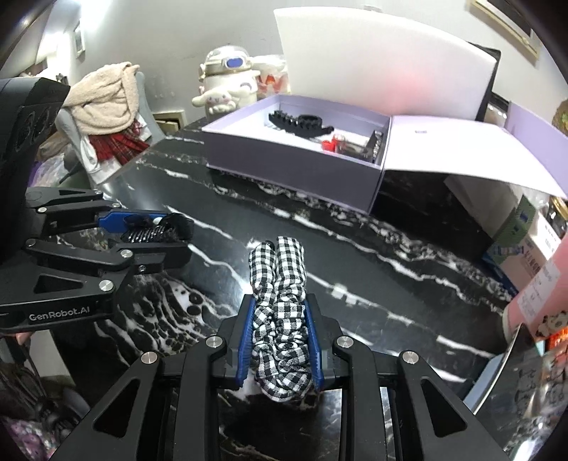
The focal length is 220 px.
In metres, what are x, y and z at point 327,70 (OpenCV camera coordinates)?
(0.079, -0.286, 0.274)

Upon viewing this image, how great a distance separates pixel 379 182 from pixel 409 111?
227 mm

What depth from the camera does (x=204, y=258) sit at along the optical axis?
0.19m

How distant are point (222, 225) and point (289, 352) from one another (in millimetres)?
153

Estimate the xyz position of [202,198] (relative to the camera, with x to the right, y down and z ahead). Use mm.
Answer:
(-89, -50, 239)

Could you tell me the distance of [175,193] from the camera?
0.25m

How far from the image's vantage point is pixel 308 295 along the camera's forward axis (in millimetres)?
114

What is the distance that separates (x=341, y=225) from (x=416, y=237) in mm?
86

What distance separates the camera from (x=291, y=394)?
79mm

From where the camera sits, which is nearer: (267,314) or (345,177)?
(267,314)

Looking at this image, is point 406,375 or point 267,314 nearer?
point 406,375

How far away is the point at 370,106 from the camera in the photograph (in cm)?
30.5

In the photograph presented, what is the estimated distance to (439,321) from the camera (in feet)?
0.46

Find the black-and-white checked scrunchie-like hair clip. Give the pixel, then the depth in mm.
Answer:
(280, 301), 107 mm

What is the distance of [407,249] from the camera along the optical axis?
19.0cm

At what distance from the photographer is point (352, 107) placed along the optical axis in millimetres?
320

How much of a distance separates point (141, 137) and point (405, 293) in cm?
102.9

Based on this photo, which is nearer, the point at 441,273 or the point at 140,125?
the point at 441,273
